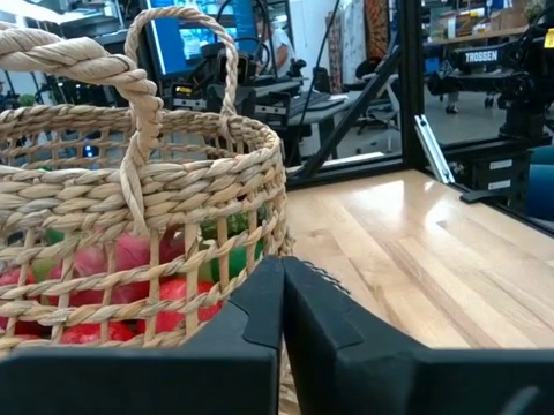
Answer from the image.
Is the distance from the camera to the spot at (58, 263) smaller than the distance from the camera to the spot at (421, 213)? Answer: yes
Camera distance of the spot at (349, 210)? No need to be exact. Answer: Depth: 25 inches.
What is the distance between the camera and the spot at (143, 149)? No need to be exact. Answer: Approximately 7 inches.
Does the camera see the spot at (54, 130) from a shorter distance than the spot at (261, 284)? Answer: no
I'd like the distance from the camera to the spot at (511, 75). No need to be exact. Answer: It's roughly 29 inches from the lens.
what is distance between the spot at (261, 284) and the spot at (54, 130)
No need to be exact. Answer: They're about 15 inches apart.
